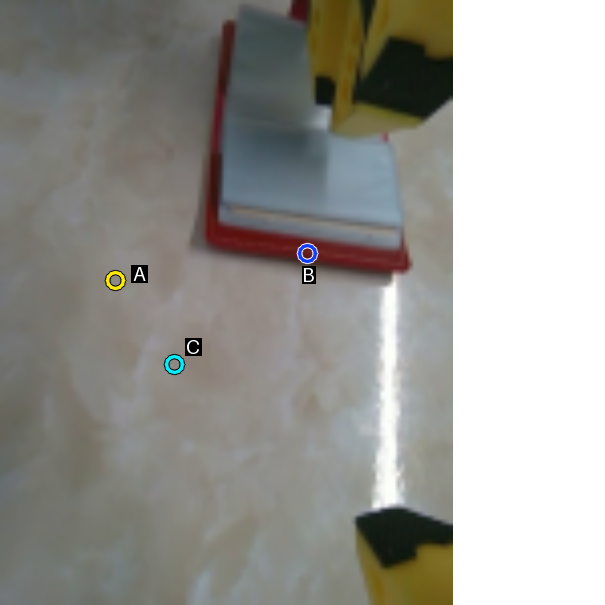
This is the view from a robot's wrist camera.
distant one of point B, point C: Point B
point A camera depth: 190 mm
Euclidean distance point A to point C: 46 mm
